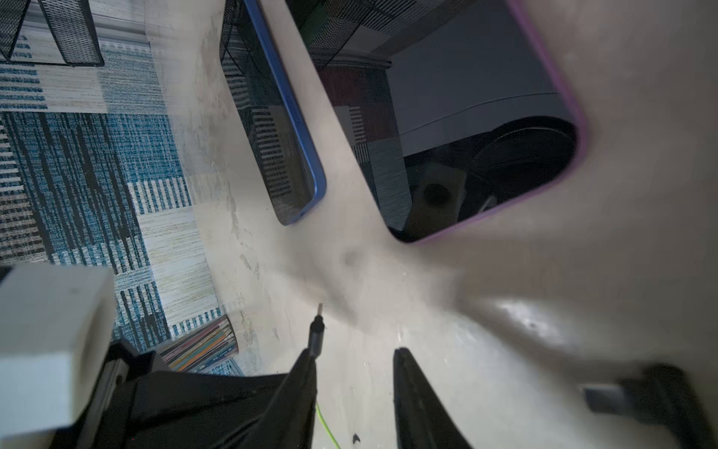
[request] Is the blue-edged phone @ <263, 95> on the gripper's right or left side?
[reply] Left
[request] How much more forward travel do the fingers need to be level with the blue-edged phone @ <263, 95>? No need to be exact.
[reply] Roughly 5 in
